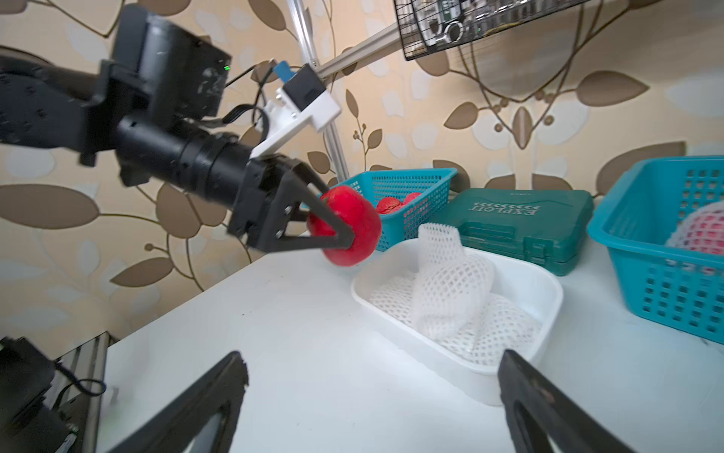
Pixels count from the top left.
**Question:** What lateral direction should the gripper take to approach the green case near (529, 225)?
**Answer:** right

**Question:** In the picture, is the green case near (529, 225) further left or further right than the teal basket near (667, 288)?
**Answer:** left

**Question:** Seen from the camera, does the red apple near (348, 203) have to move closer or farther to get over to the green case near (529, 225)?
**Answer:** farther

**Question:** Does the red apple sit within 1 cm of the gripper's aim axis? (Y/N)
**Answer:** N

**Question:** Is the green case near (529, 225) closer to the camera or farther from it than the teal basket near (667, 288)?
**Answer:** farther

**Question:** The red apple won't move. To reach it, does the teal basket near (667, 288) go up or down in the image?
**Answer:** up

